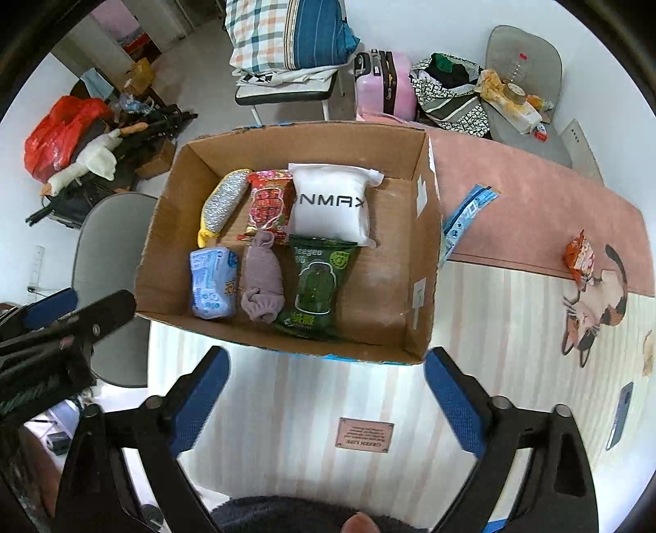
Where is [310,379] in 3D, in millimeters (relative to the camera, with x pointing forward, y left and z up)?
(319, 19, -135)

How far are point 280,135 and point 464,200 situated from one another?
0.900ft

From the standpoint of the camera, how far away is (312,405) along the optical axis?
12.27 inches

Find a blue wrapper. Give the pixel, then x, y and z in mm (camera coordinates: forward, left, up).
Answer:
(466, 216), at (310, -199, 87)

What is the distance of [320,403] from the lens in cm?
31.1

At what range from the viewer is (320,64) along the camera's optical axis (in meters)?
0.725

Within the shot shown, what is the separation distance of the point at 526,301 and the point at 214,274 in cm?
44.7

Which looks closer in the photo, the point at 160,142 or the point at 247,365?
the point at 247,365

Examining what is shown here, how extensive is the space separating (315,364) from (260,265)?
14.7 cm

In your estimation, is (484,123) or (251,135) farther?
(484,123)

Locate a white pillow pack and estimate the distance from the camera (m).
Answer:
(331,204), 0.289 m

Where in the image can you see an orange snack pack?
(579,254)

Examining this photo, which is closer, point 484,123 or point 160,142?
point 484,123

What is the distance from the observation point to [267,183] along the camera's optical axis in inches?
13.14

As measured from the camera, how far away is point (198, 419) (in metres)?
0.078

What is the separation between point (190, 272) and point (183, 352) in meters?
0.131

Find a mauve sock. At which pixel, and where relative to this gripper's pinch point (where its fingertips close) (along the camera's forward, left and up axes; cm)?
[262,281], offset (17.4, 7.8, 3.2)

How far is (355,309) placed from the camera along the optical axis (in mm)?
320

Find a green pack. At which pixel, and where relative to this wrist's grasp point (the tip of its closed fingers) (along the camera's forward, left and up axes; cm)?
[317,285], offset (15.3, 1.0, 2.8)

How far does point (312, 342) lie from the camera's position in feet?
0.893

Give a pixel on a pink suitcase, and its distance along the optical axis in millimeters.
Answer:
(381, 85), 692 millimeters

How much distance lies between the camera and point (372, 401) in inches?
11.89

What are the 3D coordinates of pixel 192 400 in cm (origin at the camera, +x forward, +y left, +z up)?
(7.7, 4.9, -4.5)
